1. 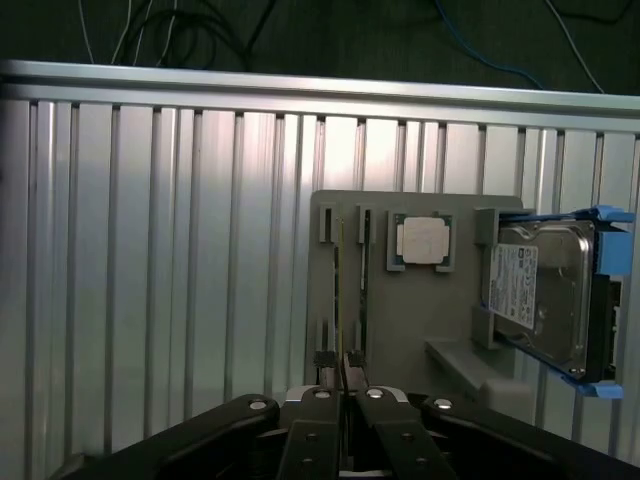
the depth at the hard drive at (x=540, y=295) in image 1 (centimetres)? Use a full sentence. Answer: The range from the camera to the hard drive at (x=540, y=295) in image 1 is 28.1 centimeters.
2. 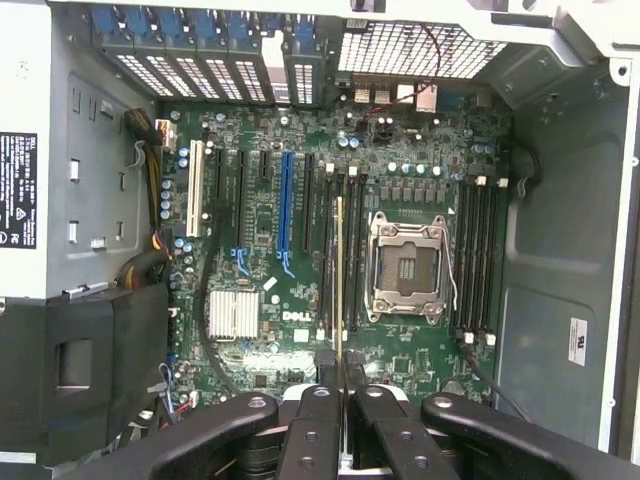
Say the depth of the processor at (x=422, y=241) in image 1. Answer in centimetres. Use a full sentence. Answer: The processor at (x=422, y=241) in image 1 has a depth from the camera of 36.8 centimeters.
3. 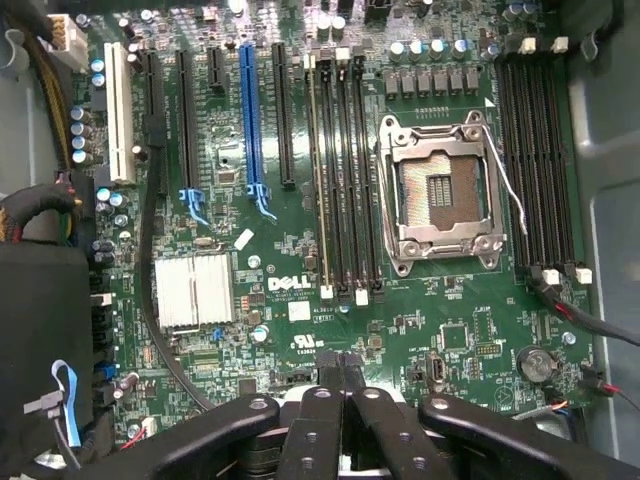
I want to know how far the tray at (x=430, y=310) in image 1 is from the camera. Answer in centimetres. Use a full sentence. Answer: The depth of the tray at (x=430, y=310) in image 1 is 38.3 centimeters.
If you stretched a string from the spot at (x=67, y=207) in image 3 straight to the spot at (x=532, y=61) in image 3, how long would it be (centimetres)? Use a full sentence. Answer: Going straight from the spot at (x=67, y=207) in image 3 to the spot at (x=532, y=61) in image 3 covers 28.7 centimeters.
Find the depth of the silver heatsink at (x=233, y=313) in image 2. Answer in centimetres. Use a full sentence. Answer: The silver heatsink at (x=233, y=313) in image 2 is at a depth of 36.3 centimeters.
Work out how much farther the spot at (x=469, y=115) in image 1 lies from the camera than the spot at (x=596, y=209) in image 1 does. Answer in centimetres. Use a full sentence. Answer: Subtracting the depth of the spot at (x=596, y=209) in image 1 from that of the spot at (x=469, y=115) in image 1 gives 14.9 centimeters.
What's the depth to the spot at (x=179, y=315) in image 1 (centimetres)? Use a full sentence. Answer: The spot at (x=179, y=315) in image 1 has a depth from the camera of 38.9 centimeters.
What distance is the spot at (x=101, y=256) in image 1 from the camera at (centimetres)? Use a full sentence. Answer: From the lens, the spot at (x=101, y=256) in image 1 is about 38.6 centimeters away.
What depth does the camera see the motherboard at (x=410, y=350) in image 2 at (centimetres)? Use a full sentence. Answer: Seen from the camera, the motherboard at (x=410, y=350) in image 2 lies at a depth of 37.3 centimeters.
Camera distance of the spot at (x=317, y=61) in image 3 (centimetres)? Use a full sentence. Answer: The spot at (x=317, y=61) in image 3 is at a depth of 24.6 centimeters.
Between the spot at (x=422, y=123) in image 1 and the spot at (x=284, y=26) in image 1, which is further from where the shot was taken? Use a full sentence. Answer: Given the spot at (x=284, y=26) in image 1 and the spot at (x=422, y=123) in image 1, the farther one from the lens is the spot at (x=284, y=26) in image 1.
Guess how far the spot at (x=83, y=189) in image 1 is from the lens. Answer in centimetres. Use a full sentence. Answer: Along the camera's viewing axis, the spot at (x=83, y=189) in image 1 is 38.4 centimeters out.
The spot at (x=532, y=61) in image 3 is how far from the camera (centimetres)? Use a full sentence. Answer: The spot at (x=532, y=61) in image 3 sits 25.0 centimeters from the camera.
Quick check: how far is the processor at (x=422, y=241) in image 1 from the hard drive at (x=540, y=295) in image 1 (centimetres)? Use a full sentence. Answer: Measured in 3D, the distance from the processor at (x=422, y=241) in image 1 to the hard drive at (x=540, y=295) in image 1 is 11.4 centimeters.
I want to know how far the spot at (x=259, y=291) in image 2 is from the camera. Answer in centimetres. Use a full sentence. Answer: The spot at (x=259, y=291) in image 2 has a depth from the camera of 36.8 centimeters.
